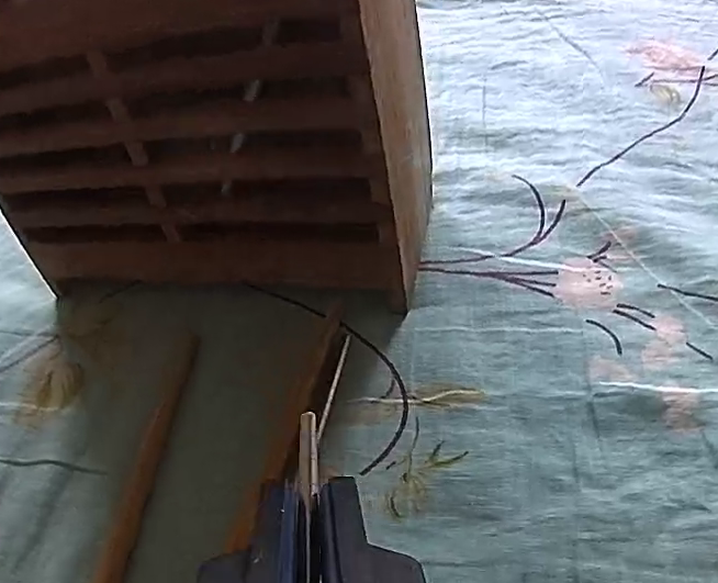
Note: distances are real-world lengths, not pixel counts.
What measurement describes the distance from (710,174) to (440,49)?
0.528ft

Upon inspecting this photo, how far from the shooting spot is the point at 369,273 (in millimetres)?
205

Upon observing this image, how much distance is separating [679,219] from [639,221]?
15 mm

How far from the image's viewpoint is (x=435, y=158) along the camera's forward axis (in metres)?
0.268

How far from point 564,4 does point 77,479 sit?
0.351m

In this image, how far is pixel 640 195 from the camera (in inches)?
9.08

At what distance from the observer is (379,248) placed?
0.645 feet

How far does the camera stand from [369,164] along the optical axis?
176 mm

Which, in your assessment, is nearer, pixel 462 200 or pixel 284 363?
pixel 284 363

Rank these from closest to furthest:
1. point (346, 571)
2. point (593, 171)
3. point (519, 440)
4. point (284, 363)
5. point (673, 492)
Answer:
point (346, 571), point (673, 492), point (519, 440), point (284, 363), point (593, 171)

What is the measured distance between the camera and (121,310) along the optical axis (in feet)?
0.766

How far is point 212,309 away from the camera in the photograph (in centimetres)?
22.5

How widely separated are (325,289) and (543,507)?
102 millimetres

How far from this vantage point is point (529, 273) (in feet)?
0.700

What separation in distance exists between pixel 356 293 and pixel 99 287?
0.101 metres

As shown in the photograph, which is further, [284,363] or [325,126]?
[284,363]

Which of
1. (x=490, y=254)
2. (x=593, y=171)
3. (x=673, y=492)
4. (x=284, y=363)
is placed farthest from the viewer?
(x=593, y=171)

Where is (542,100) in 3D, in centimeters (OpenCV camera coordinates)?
(8.3, -8.5, 28.7)

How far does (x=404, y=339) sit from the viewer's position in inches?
8.01

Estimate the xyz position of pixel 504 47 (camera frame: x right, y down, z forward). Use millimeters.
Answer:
(77, -126, 330)

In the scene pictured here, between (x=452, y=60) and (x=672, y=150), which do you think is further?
(x=452, y=60)

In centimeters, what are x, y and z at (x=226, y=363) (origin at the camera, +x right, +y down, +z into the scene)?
(-4.1, 2.2, 20.7)

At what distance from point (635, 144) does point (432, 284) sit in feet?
0.367
